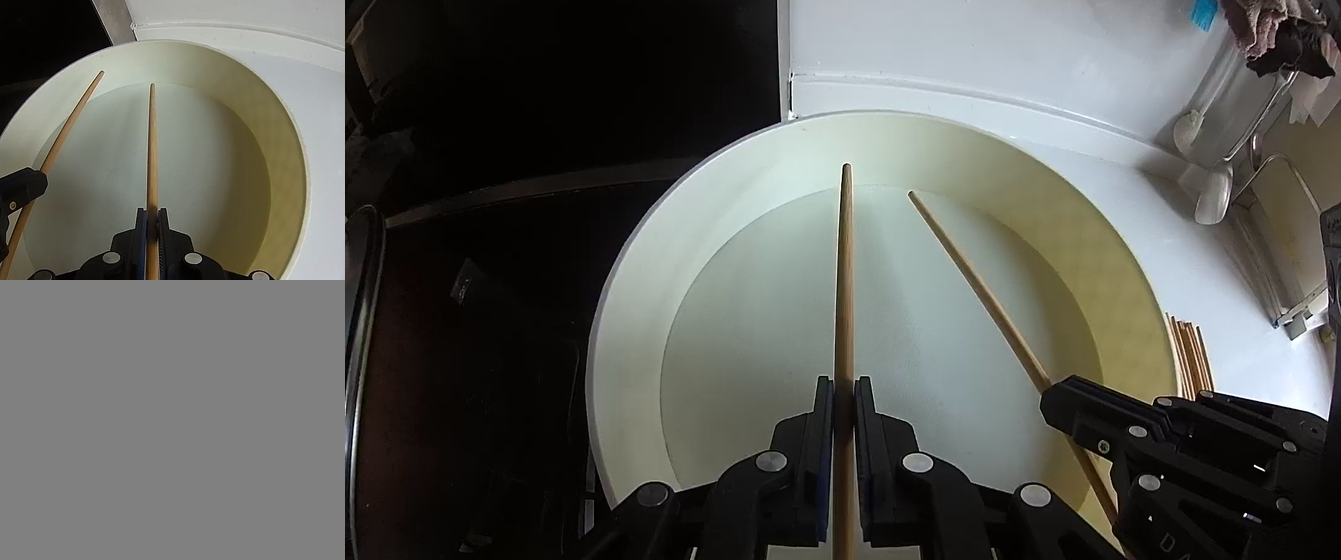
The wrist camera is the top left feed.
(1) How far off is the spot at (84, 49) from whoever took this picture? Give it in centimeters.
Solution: 28.6 cm.
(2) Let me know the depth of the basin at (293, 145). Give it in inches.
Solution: 5.3 in.
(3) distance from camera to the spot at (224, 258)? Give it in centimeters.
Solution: 14.6 cm.
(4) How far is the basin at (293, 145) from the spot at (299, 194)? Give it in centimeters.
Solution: 3.5 cm.
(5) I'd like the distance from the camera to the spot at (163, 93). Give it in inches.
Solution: 9.6 in.
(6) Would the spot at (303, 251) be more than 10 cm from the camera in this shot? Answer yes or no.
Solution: Yes.
